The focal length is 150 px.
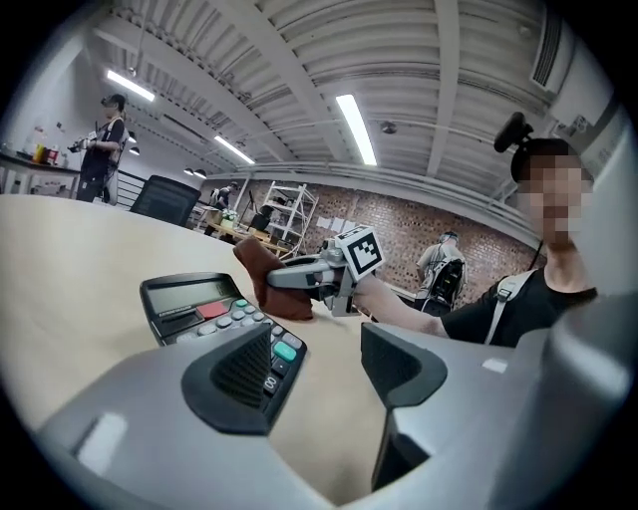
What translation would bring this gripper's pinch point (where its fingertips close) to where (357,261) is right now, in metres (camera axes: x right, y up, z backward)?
(0.053, 0.038, -0.115)

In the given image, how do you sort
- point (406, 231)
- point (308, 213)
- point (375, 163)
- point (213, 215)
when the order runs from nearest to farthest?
point (213, 215), point (375, 163), point (406, 231), point (308, 213)

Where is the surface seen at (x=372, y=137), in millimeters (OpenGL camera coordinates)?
(964, 2007, -2189)

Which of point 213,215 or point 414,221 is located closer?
point 213,215

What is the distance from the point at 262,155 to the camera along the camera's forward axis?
149.41 inches

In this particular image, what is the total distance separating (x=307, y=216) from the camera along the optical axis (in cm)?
354.5

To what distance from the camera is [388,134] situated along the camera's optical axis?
1973mm

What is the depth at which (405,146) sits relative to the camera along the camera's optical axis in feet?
6.712

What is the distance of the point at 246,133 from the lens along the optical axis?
120.75 inches

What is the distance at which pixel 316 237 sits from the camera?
3.392m

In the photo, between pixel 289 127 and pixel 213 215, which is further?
pixel 289 127

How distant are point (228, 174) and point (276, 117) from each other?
3.222 metres

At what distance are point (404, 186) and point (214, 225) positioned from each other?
10.693 feet

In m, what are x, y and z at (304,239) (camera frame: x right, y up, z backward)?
(-0.307, 0.284, -3.511)

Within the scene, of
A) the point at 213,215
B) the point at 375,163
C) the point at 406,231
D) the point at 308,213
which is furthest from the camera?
the point at 308,213

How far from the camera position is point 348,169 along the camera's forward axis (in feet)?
9.706

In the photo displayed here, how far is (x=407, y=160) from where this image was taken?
2346 millimetres

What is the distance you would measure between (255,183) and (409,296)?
5.102 m

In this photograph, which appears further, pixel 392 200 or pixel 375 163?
pixel 392 200

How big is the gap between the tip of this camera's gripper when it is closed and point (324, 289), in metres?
0.141

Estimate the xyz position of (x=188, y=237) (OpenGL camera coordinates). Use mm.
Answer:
(-487, 53, -466)

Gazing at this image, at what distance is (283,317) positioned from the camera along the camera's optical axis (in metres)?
0.246

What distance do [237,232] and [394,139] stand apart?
2.751m

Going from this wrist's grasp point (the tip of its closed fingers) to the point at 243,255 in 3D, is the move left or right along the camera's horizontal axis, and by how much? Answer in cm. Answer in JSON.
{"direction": "left", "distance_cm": 11.7}

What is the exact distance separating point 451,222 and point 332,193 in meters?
2.568

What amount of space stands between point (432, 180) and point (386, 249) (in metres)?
1.495
